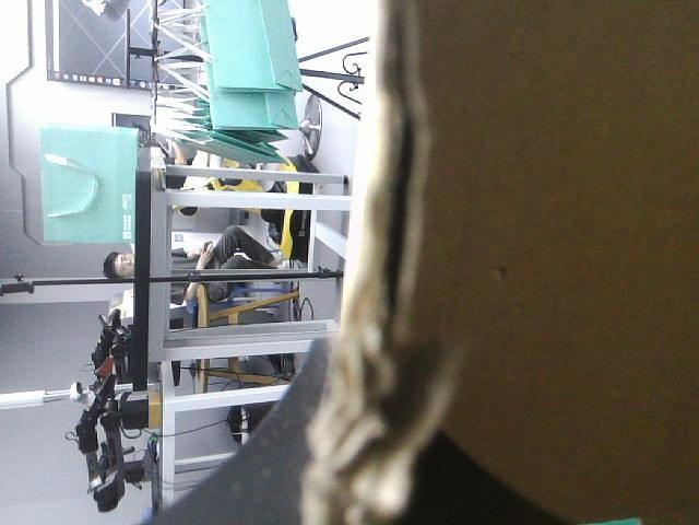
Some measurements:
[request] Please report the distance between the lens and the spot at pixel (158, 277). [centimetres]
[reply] Looks like 171.6 centimetres.
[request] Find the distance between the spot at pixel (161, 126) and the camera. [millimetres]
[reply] It's roughly 2000 millimetres from the lens.
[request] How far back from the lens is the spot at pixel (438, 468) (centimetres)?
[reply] The camera is 7.0 centimetres from the spot at pixel (438, 468).
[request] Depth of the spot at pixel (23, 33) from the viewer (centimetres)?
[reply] Somewhere near 469.0 centimetres.
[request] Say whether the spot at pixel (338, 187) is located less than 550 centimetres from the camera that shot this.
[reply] Yes.
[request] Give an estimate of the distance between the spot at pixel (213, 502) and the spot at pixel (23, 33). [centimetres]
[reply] 566.6 centimetres
